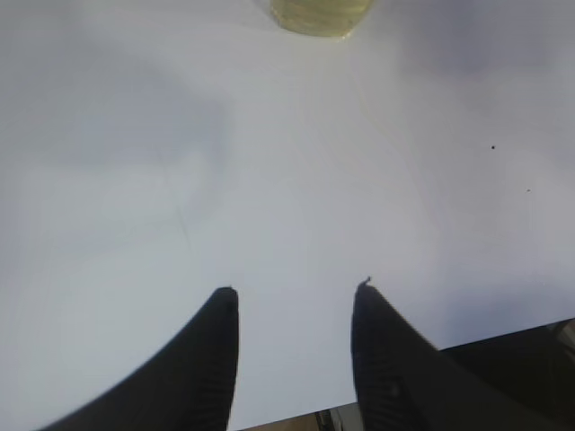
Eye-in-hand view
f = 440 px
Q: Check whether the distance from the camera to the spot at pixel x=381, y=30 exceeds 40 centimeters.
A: nope
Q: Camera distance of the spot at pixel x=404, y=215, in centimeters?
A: 31.6 centimeters
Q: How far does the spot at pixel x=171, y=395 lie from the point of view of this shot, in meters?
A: 0.070 meters
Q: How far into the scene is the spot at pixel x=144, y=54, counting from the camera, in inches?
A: 11.5 inches
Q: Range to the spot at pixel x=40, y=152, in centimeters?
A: 29.7 centimeters
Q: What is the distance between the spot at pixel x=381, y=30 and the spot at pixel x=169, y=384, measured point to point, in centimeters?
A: 27.9 centimeters
